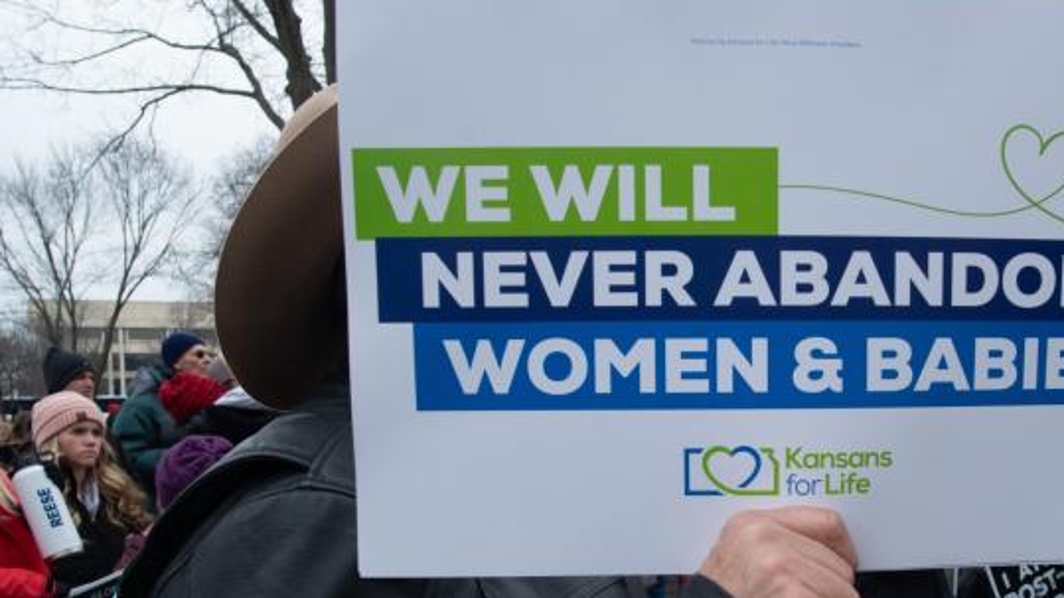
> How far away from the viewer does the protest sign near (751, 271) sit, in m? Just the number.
0.985
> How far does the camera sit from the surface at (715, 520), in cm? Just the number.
99.7
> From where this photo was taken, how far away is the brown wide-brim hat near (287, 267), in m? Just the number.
1.073
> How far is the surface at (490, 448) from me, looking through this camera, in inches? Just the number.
38.5
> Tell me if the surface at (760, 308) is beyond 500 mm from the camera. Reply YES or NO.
YES.
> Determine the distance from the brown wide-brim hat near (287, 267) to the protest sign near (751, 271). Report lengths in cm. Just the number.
37.7
